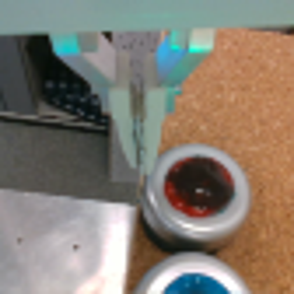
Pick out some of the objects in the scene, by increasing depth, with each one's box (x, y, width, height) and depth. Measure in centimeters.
- silver round metal container: [133, 252, 119, 42], 19.7 cm
- silver round metal container: [140, 144, 112, 108], 21.7 cm
- silver metal plate: [0, 189, 136, 105], 66.4 cm

